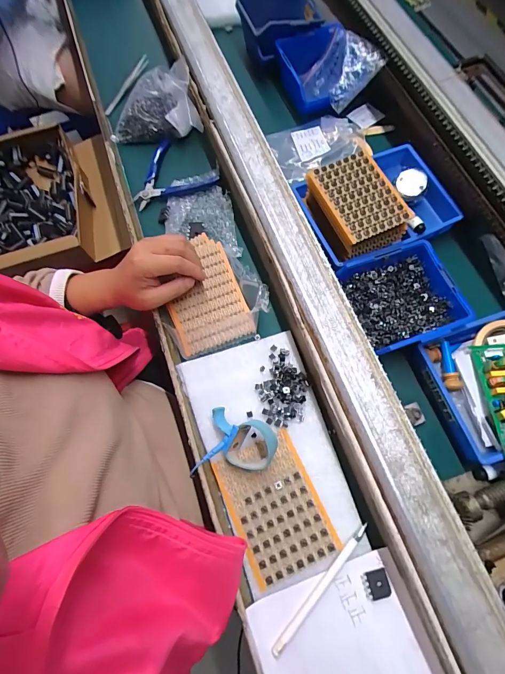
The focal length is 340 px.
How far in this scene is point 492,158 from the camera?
16.38 inches

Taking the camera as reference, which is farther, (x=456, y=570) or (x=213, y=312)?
(x=213, y=312)

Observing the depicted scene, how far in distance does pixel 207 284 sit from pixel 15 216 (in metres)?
0.58

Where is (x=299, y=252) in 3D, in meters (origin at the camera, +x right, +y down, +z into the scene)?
(0.051, -0.092, 0.375)

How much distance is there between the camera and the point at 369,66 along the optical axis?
0.55 m

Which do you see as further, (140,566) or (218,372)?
(218,372)

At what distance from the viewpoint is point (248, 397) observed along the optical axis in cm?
38.0

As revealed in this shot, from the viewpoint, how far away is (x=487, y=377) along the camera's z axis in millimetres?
397

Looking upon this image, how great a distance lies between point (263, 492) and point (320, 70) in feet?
2.33

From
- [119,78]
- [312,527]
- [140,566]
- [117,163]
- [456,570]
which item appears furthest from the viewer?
[119,78]

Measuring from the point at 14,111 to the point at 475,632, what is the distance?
4.824ft

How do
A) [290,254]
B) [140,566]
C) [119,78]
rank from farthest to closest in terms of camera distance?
[119,78], [290,254], [140,566]

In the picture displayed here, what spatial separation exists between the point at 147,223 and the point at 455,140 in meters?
0.43

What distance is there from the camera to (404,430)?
0.31 metres

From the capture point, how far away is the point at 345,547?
323 millimetres

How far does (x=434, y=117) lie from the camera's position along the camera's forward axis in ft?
1.55

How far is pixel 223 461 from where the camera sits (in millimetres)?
361

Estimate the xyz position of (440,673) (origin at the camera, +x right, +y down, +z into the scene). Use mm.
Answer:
(154, 276, 283)

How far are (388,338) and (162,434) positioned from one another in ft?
0.98

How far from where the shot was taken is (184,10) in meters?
0.56

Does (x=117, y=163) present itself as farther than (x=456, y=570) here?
Yes

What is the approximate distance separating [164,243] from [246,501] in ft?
0.93

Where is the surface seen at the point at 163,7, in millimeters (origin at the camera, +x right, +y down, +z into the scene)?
(-144, -535, 558)
